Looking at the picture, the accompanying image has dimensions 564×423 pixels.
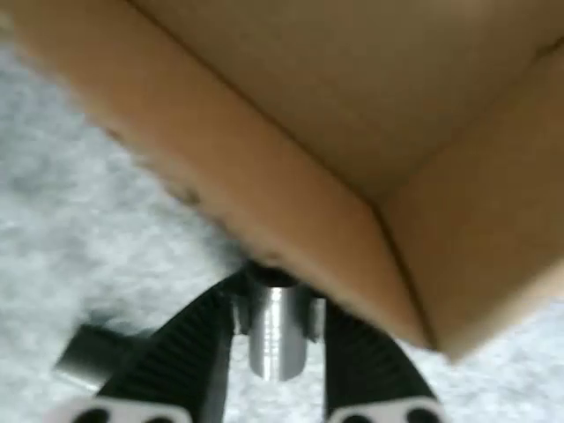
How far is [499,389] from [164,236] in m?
0.110

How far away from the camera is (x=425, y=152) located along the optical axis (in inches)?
3.65

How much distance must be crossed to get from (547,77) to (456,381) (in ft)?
0.293

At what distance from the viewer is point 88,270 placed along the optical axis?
115mm

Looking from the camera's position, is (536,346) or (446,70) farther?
(536,346)

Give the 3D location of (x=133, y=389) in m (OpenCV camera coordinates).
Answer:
(-0.031, 0.034, 0.078)

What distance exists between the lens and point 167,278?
0.375ft

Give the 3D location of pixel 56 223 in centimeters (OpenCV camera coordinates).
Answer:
(-6.4, 0.3, 10.9)

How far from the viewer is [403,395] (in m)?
0.079

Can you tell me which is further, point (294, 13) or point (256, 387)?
point (256, 387)

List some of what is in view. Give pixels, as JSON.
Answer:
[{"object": "cardboard box", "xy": [220, 141]}]

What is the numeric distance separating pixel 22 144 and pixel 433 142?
100 mm

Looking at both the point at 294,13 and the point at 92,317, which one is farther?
the point at 92,317

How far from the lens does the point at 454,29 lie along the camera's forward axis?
0.081 m

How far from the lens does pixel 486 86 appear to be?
0.280ft

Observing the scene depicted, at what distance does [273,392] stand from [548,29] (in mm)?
123

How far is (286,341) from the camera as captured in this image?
0.105 metres

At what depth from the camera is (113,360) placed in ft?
0.372
